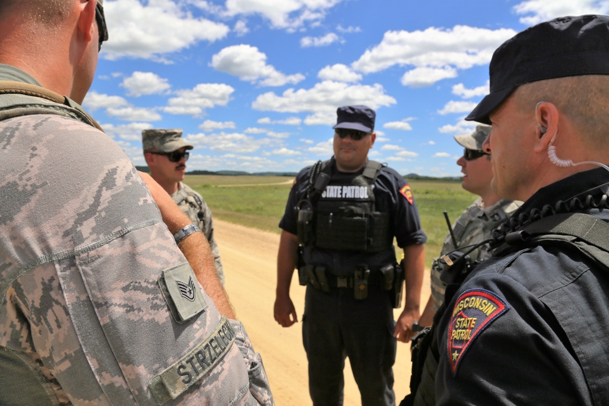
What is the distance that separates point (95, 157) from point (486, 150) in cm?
150

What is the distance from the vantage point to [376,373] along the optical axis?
3.34 metres

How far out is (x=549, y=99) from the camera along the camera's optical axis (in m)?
1.29

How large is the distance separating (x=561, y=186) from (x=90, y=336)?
4.61 ft

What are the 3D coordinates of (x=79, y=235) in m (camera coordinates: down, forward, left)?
(0.07, 0.83, 0.48)

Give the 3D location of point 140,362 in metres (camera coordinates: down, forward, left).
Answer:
(0.34, 0.84, 0.35)

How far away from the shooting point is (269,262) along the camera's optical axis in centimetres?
898

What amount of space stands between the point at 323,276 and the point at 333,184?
817 mm

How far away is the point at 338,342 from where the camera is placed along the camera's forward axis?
3.42 m

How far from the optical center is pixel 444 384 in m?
1.11

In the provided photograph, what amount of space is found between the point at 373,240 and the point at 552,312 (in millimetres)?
2319

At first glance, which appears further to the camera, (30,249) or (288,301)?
(288,301)

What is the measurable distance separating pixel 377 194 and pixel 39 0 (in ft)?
9.18

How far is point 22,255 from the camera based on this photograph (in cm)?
82

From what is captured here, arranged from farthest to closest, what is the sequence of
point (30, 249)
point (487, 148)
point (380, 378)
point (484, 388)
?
point (380, 378) > point (487, 148) > point (484, 388) > point (30, 249)

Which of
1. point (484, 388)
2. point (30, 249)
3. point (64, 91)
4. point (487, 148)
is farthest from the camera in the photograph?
point (487, 148)

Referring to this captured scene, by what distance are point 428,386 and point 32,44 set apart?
1677mm

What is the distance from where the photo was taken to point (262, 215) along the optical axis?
19499mm

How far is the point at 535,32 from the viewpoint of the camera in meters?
1.35

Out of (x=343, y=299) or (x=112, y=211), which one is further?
(x=343, y=299)

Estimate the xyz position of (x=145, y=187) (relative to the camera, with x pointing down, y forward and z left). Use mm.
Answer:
(-38, 966, 391)

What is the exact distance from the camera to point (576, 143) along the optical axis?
1.25 metres

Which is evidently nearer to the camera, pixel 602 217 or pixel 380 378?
pixel 602 217
